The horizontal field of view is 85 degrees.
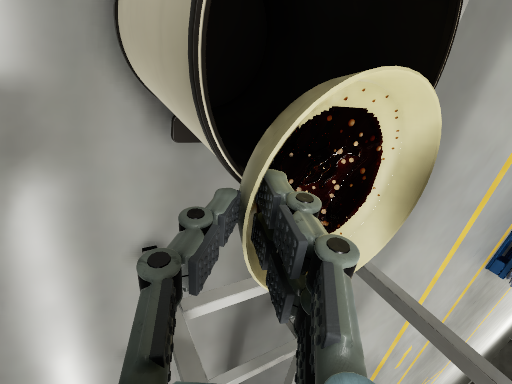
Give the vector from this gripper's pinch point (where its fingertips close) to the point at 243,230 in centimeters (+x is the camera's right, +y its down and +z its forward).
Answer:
(-0.2, 0.8, -1.1)

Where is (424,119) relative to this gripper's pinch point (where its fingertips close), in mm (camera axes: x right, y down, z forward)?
(110, -56, 31)

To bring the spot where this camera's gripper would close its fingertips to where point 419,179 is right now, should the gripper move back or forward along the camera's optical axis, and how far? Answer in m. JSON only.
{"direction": "forward", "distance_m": 0.058}

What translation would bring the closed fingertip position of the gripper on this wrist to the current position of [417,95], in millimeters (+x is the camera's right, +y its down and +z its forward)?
(97, -66, 15)

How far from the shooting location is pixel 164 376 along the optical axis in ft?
0.24

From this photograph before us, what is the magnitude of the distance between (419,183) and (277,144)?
5.51 inches

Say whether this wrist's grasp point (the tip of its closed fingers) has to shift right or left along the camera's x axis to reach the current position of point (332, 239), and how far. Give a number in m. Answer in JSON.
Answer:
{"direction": "right", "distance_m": 0.030}

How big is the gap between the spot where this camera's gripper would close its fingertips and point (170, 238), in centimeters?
53.8

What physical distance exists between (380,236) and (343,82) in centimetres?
14.2

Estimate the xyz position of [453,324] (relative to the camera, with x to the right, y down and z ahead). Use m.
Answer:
(2.290, 1.536, 3.249)

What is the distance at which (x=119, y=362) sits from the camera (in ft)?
2.48

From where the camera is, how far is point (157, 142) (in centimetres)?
51.8

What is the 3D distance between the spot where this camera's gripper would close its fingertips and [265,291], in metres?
0.49

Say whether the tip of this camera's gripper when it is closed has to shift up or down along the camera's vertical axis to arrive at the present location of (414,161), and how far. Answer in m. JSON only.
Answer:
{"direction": "up", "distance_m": 0.032}

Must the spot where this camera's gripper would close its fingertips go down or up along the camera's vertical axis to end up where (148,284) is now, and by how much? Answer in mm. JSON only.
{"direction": "down", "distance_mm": 20}

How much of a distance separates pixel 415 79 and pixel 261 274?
0.441ft

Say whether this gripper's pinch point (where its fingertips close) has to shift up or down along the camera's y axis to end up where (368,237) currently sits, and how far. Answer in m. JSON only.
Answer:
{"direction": "down", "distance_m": 0.026}

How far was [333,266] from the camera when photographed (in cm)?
8.6

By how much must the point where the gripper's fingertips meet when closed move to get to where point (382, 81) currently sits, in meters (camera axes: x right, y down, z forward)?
(0.073, -0.071, 0.007)

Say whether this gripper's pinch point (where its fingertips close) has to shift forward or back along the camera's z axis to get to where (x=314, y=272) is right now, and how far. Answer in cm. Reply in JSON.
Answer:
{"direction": "back", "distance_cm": 5.1}
